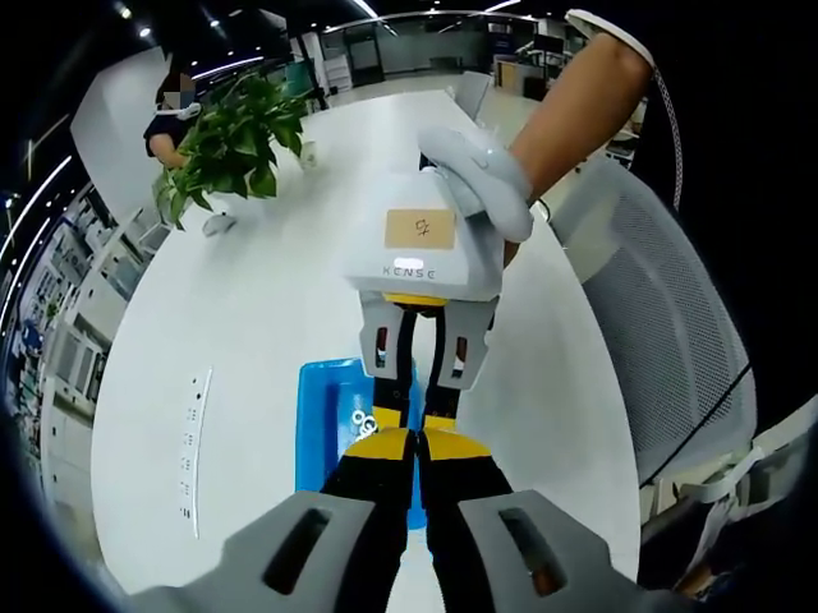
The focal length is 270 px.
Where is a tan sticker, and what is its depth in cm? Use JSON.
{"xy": [416, 229], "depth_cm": 9.6}
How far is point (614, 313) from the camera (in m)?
0.33
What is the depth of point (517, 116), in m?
2.79
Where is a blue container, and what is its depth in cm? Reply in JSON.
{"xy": [334, 388], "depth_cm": 29.7}
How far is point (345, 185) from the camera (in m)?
0.57
